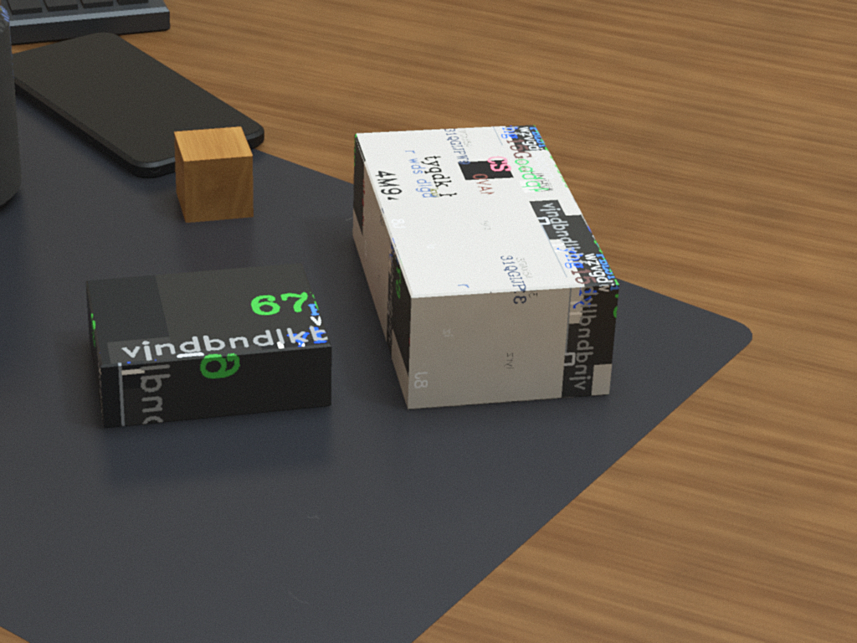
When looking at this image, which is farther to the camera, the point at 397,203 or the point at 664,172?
the point at 664,172

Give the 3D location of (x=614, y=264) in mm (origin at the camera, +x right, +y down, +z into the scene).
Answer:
(82, -25, 880)

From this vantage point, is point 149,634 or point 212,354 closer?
point 149,634

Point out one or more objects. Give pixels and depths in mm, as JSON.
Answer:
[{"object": "box", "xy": [481, 267], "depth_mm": 769}]

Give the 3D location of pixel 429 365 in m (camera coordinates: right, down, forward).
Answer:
(0.000, 0.017, 0.765)

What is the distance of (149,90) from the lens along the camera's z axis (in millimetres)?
1000

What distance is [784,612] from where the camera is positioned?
67.6 cm

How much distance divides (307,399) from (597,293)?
118mm

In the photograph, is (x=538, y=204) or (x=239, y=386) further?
(x=538, y=204)

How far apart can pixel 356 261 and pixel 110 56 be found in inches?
9.30

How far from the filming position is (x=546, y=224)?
80.0 cm

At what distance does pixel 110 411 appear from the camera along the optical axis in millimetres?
753

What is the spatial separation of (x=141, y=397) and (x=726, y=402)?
0.23m

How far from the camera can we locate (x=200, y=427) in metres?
0.76

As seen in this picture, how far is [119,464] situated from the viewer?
73.7cm

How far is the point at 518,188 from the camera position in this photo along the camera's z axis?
827 millimetres

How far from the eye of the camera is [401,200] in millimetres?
814

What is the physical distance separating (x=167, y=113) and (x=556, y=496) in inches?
13.62
